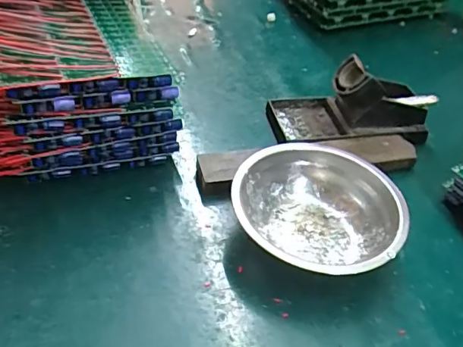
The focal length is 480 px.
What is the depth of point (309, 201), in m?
0.350
